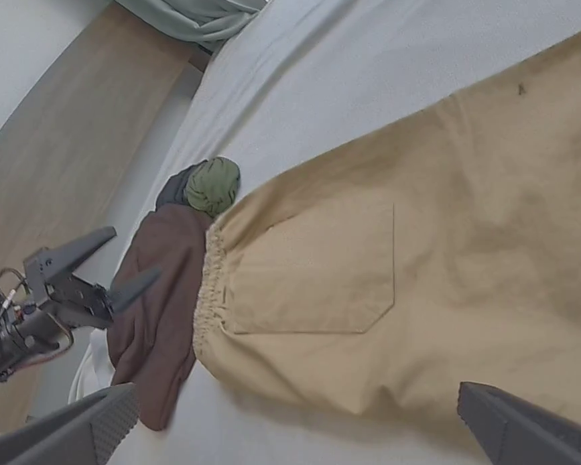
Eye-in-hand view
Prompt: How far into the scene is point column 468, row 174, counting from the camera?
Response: 226 millimetres.

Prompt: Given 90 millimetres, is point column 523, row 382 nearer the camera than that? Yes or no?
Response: No.

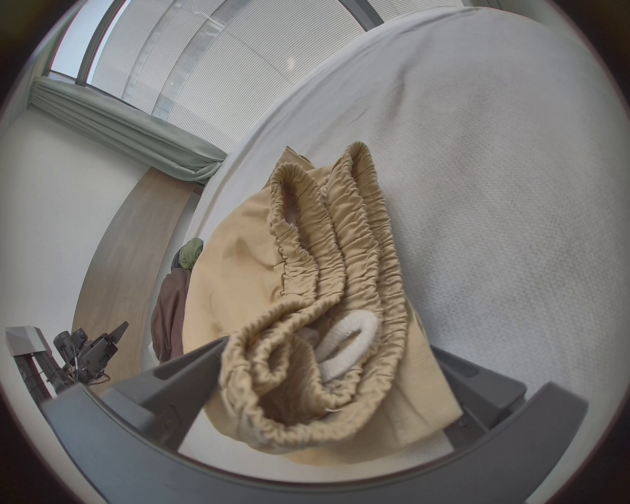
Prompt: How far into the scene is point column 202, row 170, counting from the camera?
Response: 1013 millimetres.

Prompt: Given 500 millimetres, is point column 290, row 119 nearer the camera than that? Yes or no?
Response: Yes.

